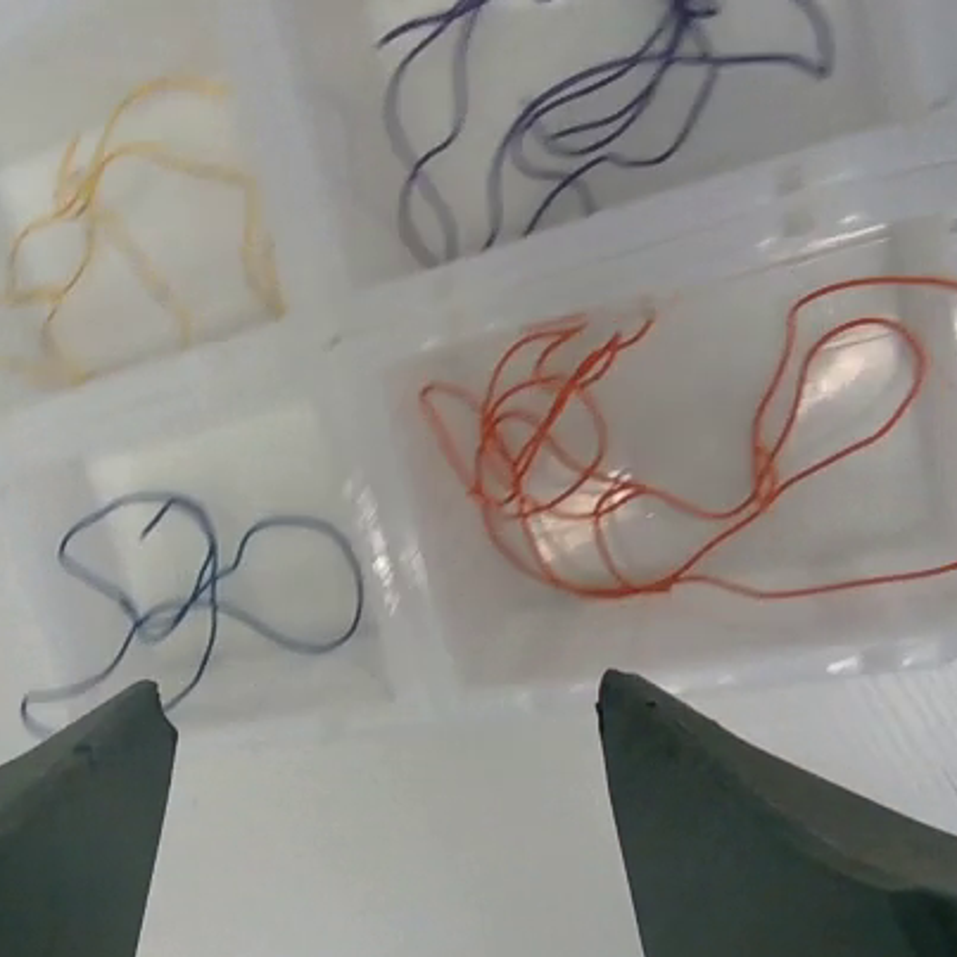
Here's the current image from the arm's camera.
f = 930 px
**Question:** How far forward along the approach axis does the tray at x=746, y=193 sit relative to the gripper's fingertips?
[A] 3.0 cm
[B] 6.4 cm
[C] 13.6 cm
[D] 1.4 cm
**Answer:** [C] 13.6 cm

**Question:** What's the horizontal offset of the tray at x=746, y=193 from the tool tip in this view?
[A] right 8.8 cm
[B] left 8.8 cm
**Answer:** [A] right 8.8 cm

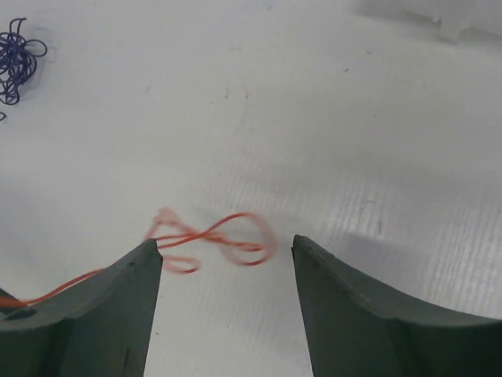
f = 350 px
**Question:** How far forward along the approach axis does the purple-blue knot at x=4, y=57 sit relative to the gripper's fingertips?
[A] 26.5 cm
[B] 48.4 cm
**Answer:** [A] 26.5 cm

**Question:** What's the horizontal offset of the purple-blue knot at x=4, y=57 from the tool tip in this view?
[A] left 23.4 cm
[B] right 23.4 cm
**Answer:** [A] left 23.4 cm

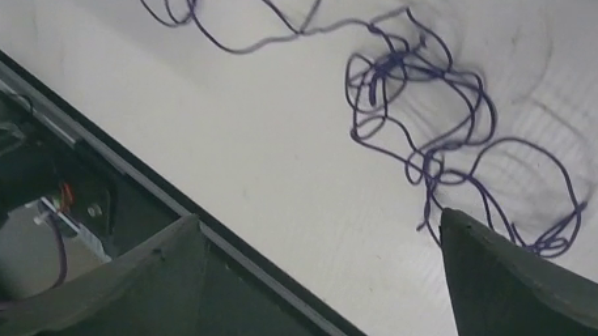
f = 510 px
**Question:** How far forward along the approach axis does the knot at x=391, y=66 sit relative to the gripper's fingertips?
[A] 23.1 cm
[B] 13.3 cm
**Answer:** [B] 13.3 cm

**Question:** What's the horizontal offset of the knot at x=391, y=66 from the tool tip in this view?
[A] right 3.6 cm
[B] left 3.6 cm
**Answer:** [A] right 3.6 cm

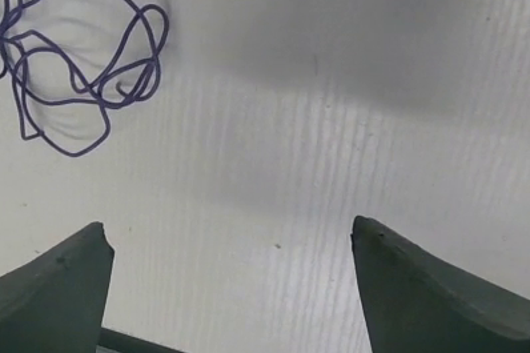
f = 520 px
**Question:** How far forward along the approach axis does the knot at x=4, y=29 sit relative to the gripper's fingertips?
[A] 10.8 cm
[B] 23.8 cm
**Answer:** [A] 10.8 cm

**Question:** What's the horizontal offset of the knot at x=4, y=29 from the tool tip in this view?
[A] left 10.0 cm
[B] right 10.0 cm
**Answer:** [A] left 10.0 cm

